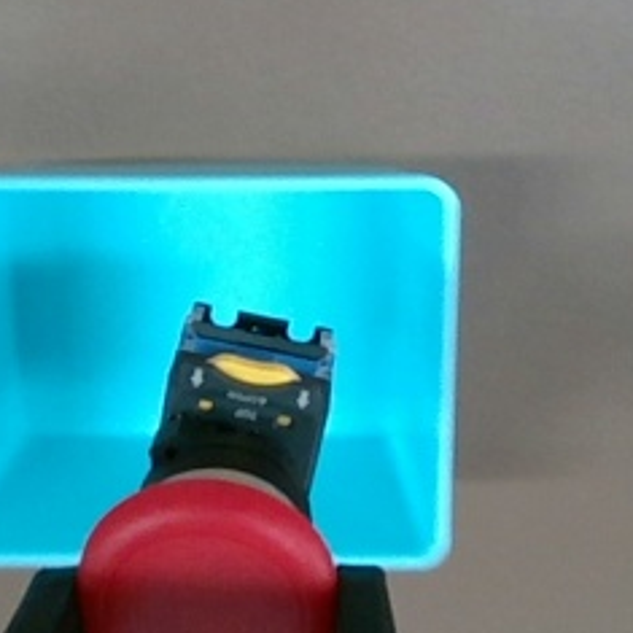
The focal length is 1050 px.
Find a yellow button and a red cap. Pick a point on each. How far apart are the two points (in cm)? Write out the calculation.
Yellow button: at (246, 370), depth ≈ 18.5 cm
Red cap: at (208, 583), depth ≈ 14.8 cm
Offset across the image ≈ 2.6 cm
Depth offset = 18.5 - 14.8 = 3.7 cm
Total distance = √(offset across the image² + depth offset²) = √(2.6² + 3.7²) = 4.5 cm
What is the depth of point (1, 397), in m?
0.329
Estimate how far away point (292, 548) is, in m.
0.147
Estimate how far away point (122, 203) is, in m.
0.332
